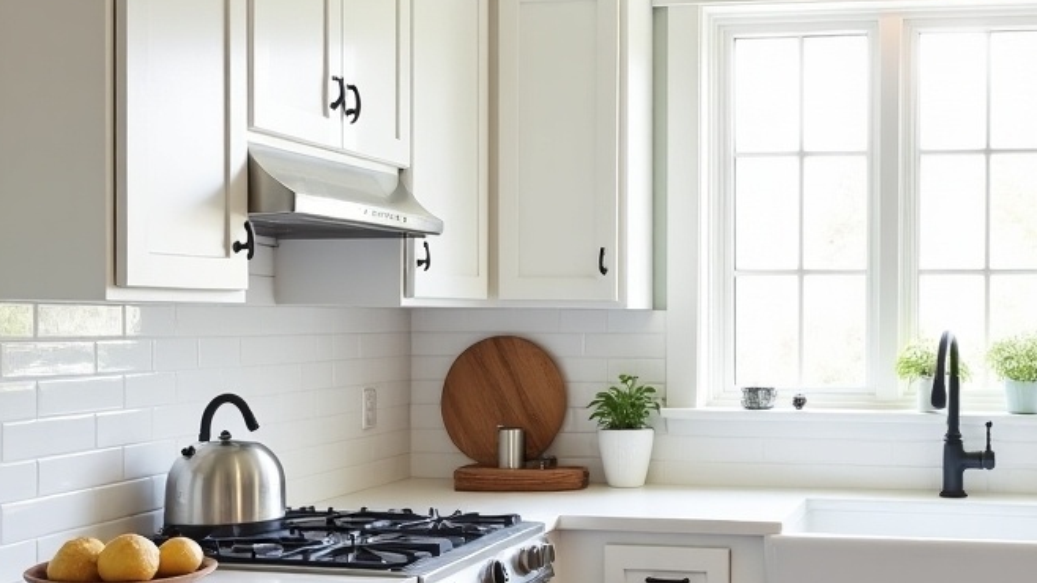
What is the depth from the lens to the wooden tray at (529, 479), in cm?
358.2
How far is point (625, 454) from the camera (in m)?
3.617
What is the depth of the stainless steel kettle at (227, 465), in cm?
257.0
